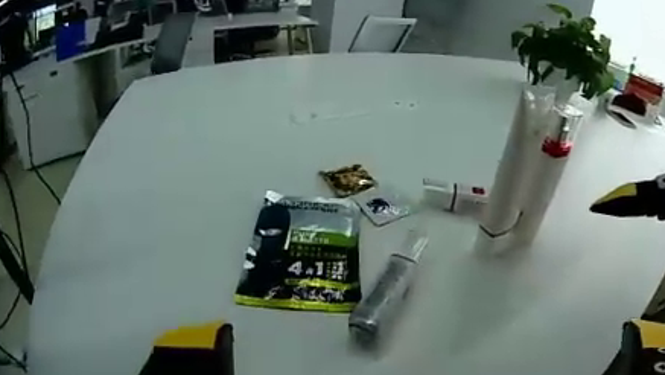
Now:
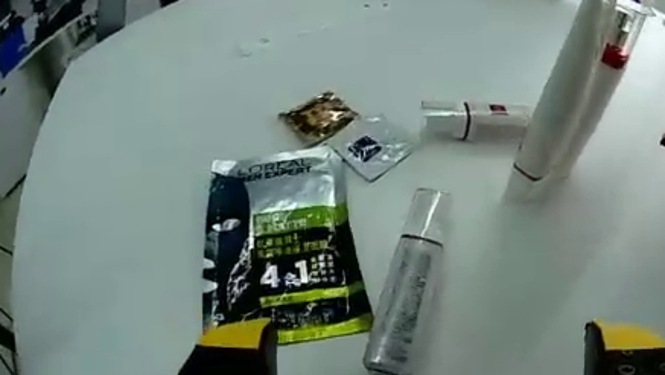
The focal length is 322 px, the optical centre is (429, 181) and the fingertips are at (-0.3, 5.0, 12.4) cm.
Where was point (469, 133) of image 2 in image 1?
[455, 205]
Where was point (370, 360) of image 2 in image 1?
[353, 320]
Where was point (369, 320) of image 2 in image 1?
[358, 306]
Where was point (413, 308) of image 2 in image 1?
[389, 293]
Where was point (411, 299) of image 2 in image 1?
[390, 288]
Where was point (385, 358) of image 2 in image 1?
[365, 319]
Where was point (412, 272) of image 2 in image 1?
[394, 275]
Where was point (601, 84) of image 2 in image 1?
[545, 169]
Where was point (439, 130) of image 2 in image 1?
[434, 201]
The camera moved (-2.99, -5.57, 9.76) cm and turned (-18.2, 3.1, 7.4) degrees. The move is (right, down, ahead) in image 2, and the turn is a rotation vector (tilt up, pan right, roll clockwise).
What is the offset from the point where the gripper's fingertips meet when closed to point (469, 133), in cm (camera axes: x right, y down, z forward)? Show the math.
Same point in image 1: (455, 205)
Lens distortion: small
Corrected for the turn = (455, 205) rotated by (18.2, -3.1, -7.4) degrees = (434, 99)
Shift in x = 434 - 469 = -35 px
Pixels from centre = 434 - 429 = 5 px
Depth = (focal length * move right - pixels from centre * move ahead) / shift = (322 * (-2.99) - 5 * 9.76) / (-35) = (-962.78 - 48.8) / (-35) = -1011.58 / (-35) = 28.9 cm
Right of the camera = (x - centre x) * depth / focal length = (469 - 429) * 28.9 / 322 = 3.6 cm
Down from the camera = (y - centre y) * depth / focal length = (133 - 181) * 28.9 / 322 = -4.3 cm
From the fingertips = (right, down, depth) - fingertips = (3.6, -4.3, 28.9) - (-0.3, 5.0, 12.4) = (3.9, -9.3, 16.5) cm
Would closing now pinch that exact spot? no
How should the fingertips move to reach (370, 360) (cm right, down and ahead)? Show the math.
Same point in image 1: (353, 320)
Lens distortion: significant, but it mostly cancels in the depth
Corrected for the turn = (353, 320) rotated by (18.2, -3.1, -7.4) degrees = (352, 220)
Shift in y = 220 - 360 = -140 px
Pixels from centre = 220 - 181 = 39 px
Depth = (focal length * move down - pixels from centre * move ahead) / shift = (322 * (-5.57) - 39 * 9.76) / (-140) = (-1793.54 - 380.64) / (-140) = -2174.18 / (-140) = 15.5 cm
Right of the camera: about -3.2 cm
Down from the camera: about 9.8 cm
From the fingertips = (right, down, depth) - fingertips = (-3.2, 9.8, 15.5) - (-0.3, 5.0, 12.4) = (-2.9, 4.8, 3.1) cm
Would closing now pinch that exact spot? no
